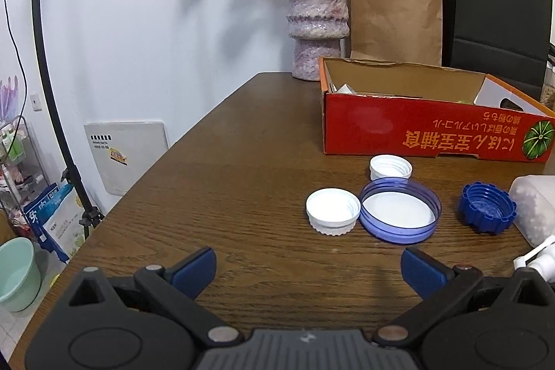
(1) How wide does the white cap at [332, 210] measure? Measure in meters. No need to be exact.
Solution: 0.04 meters
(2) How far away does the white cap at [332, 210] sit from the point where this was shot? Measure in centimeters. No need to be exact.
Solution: 21 centimeters
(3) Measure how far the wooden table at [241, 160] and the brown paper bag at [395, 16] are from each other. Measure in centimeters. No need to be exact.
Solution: 47 centimeters
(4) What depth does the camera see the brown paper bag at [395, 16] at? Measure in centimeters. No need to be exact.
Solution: 53 centimeters
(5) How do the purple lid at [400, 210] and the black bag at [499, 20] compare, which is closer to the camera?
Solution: the purple lid
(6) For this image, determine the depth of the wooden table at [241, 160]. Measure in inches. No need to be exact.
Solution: 12 inches
